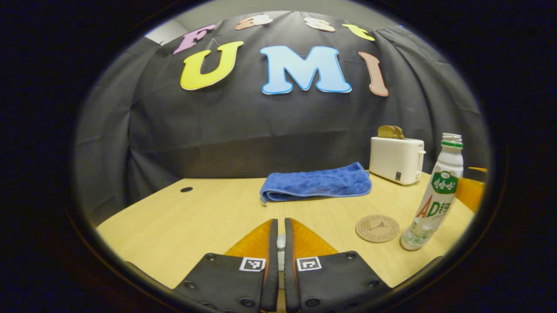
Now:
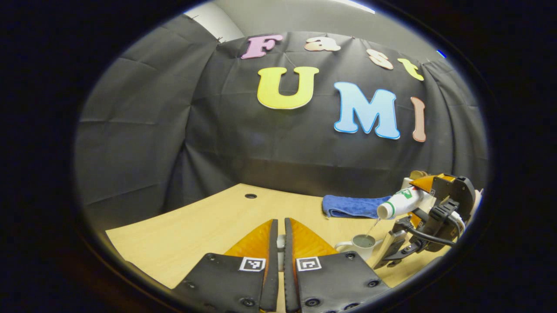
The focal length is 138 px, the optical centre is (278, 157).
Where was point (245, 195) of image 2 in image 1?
[181, 190]
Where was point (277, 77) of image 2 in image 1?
[201, 59]
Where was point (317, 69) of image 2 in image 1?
[241, 42]
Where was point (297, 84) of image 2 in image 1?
[219, 60]
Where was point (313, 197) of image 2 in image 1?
[256, 179]
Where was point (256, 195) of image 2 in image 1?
[192, 187]
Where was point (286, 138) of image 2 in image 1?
[211, 117]
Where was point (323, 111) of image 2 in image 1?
[250, 79]
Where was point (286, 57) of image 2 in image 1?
[214, 41]
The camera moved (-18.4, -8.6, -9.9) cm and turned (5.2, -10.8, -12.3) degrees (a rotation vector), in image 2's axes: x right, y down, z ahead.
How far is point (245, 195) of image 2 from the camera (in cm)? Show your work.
In image 1: (181, 190)
Lens distortion: too large to triangulate
Depth ≈ 61.6 cm
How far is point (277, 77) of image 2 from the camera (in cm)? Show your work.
In image 1: (201, 59)
Lens distortion: too large to triangulate
Depth ≈ 68.9 cm
